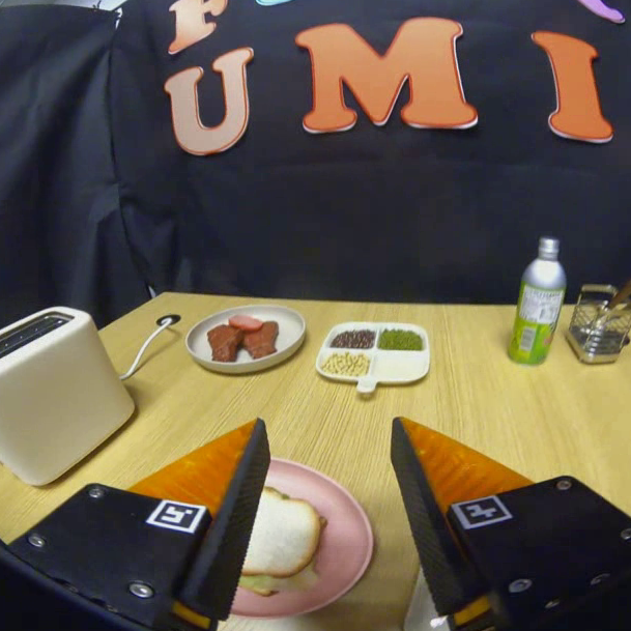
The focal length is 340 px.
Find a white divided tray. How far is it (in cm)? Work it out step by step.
Position in the image: (374, 353)
Endpoints: (316, 357), (430, 357)
Size in the image = 430 − 316 = 114 px
Actual size ≈ 16.8 cm
Depth = focal length × actual size ÷ size in the image = 340 × 16.8 ÷ 114 = 50.1 cm
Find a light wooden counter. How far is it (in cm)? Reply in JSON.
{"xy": [590, 418], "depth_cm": 29.5}
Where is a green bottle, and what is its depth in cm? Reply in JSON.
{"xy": [538, 306], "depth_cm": 38.5}
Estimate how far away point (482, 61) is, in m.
0.50
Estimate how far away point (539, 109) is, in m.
0.51
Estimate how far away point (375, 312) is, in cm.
66.4
